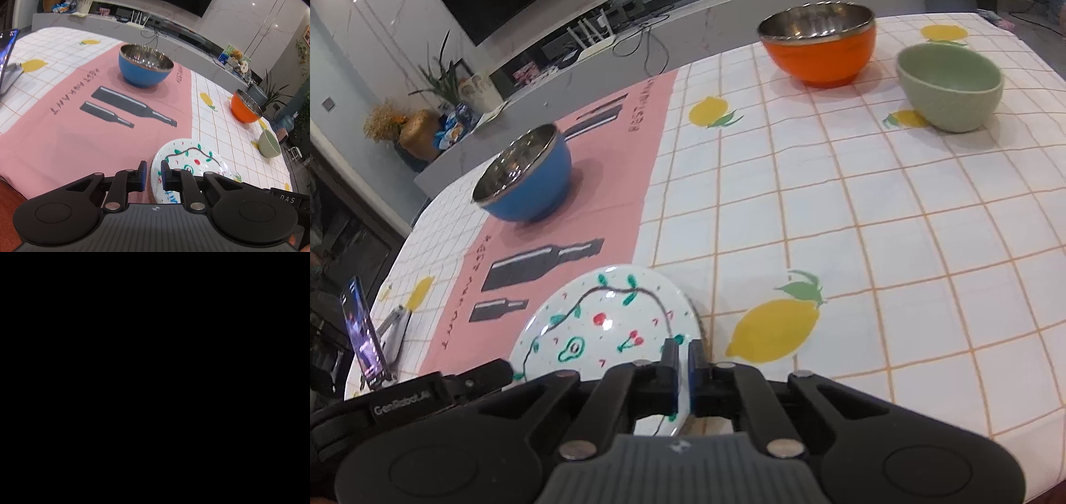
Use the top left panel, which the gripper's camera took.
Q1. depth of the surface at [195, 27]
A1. About 1313 mm

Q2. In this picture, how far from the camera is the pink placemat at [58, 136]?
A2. About 175 mm

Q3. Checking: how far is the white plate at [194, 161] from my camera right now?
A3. About 215 mm

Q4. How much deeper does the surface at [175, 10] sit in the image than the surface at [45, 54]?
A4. About 916 mm

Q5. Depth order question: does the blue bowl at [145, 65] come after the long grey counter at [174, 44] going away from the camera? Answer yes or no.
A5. No

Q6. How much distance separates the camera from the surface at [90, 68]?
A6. About 303 mm

